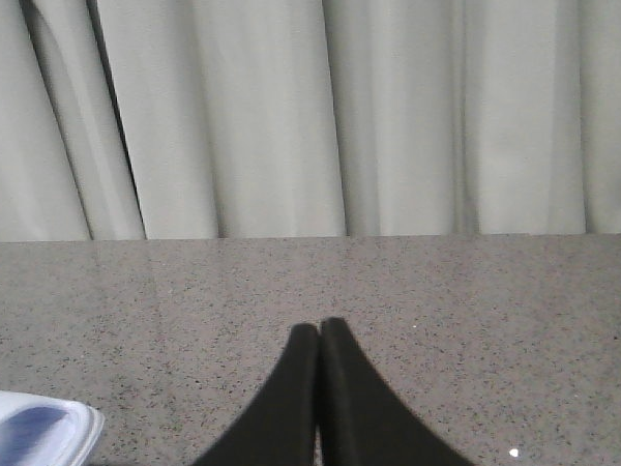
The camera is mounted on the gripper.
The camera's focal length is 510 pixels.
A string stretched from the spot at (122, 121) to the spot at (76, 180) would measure 5 in.
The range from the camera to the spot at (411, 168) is 24 in.
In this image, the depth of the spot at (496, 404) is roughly 14 in.
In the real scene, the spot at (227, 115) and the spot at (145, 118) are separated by 4 in, point to point.
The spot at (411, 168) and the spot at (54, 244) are 19 in apart.
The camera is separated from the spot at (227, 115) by 24 in.
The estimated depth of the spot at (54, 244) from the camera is 27 in.
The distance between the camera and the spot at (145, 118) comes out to 24 in.
